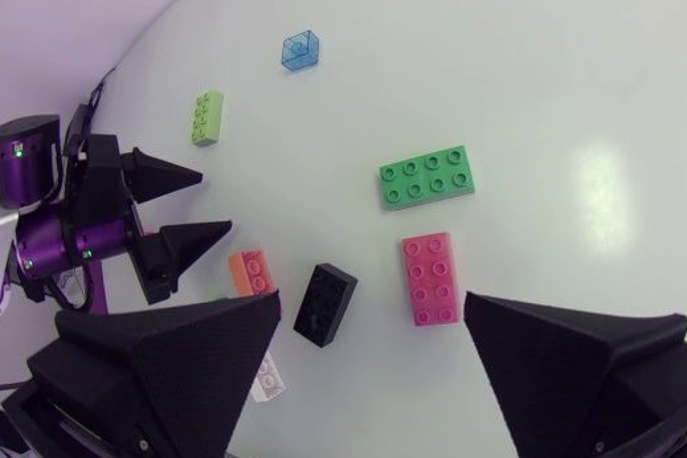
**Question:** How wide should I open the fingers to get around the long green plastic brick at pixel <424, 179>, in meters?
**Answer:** 0.03 m

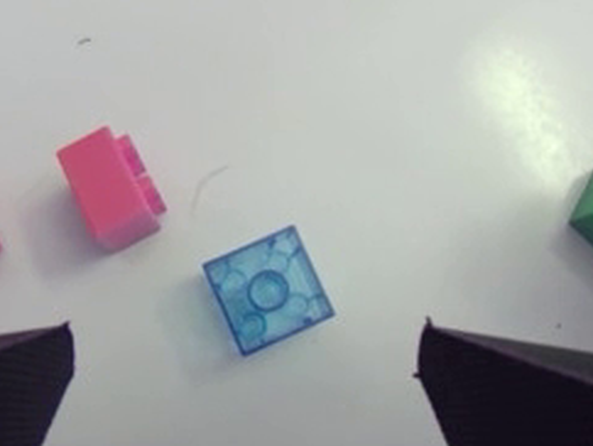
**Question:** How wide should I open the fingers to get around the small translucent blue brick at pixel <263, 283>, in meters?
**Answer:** 0.03 m

